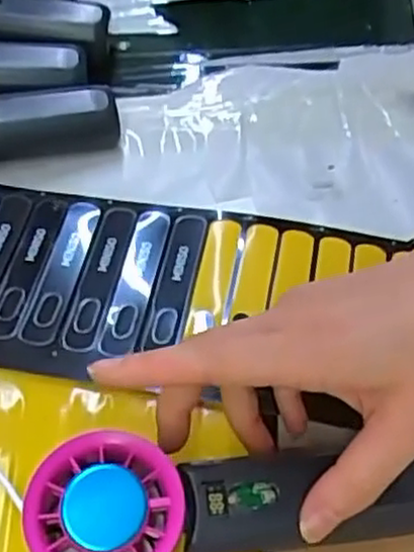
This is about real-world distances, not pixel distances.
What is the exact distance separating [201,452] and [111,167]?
172 millimetres

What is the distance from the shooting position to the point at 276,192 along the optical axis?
16.39 inches

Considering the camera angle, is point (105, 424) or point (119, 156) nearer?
point (105, 424)

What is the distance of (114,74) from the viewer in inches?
18.56

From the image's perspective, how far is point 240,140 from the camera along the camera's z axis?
1.441 ft

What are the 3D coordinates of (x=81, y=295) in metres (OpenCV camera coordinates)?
(-0.063, 0.010, 0.377)

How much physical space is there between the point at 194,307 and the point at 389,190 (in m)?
0.14

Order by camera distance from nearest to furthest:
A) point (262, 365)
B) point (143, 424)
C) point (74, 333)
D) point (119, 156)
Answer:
point (262, 365) → point (143, 424) → point (74, 333) → point (119, 156)

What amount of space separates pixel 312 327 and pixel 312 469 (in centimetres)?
6.5

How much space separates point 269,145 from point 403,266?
16.4 centimetres

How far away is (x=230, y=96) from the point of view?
461mm

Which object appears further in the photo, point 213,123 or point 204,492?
point 213,123

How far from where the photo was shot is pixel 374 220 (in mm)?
410

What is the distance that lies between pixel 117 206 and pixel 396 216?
15.4cm

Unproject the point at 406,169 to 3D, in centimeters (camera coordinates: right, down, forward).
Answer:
(11.6, -6.2, 43.1)

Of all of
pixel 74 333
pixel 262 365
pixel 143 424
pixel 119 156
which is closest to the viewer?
pixel 262 365

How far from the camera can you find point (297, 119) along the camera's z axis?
0.45 meters

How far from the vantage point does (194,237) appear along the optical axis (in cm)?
39.7

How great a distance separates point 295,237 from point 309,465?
13.7 centimetres

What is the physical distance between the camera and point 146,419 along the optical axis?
30.3 centimetres

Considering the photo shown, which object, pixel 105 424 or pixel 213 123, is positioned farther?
pixel 213 123

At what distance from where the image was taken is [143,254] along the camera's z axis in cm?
39.3

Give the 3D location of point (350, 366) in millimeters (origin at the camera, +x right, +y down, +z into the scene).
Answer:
(51, 32, 262)
